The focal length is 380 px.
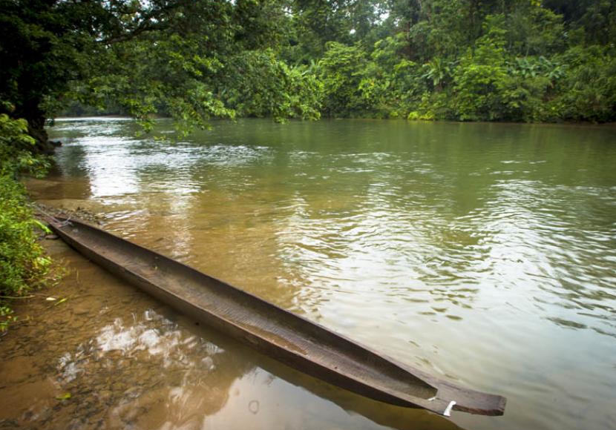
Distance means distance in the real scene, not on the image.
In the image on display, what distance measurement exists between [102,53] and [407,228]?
8.37 m

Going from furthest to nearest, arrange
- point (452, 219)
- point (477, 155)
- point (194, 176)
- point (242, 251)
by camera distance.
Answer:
1. point (477, 155)
2. point (194, 176)
3. point (452, 219)
4. point (242, 251)

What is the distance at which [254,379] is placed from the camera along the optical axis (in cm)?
302

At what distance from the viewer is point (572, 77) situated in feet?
85.7

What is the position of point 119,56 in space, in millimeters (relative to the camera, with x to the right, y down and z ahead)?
(-5182, -4345, 10384)

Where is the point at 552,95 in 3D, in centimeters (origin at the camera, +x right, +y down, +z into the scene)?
(1786, -875, 2795)

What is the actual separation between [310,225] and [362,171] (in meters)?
5.66

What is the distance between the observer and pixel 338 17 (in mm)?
41246

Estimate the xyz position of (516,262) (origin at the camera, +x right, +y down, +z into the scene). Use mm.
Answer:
(2820, 637, 5160)

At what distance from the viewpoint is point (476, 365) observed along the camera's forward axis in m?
3.18

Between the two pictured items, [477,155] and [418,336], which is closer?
[418,336]

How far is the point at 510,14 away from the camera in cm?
3285

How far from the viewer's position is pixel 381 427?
8.46ft

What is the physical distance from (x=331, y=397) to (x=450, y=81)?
36.6 meters

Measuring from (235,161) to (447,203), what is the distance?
8.61 meters

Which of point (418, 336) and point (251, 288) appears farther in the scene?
point (251, 288)

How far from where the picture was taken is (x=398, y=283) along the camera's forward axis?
4.60 metres

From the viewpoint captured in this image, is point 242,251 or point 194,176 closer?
point 242,251

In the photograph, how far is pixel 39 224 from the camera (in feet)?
14.1

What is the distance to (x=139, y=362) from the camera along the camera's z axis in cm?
320

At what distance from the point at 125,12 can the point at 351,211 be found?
9.05m

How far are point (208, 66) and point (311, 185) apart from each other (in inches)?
201

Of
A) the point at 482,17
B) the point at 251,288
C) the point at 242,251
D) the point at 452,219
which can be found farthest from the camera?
the point at 482,17
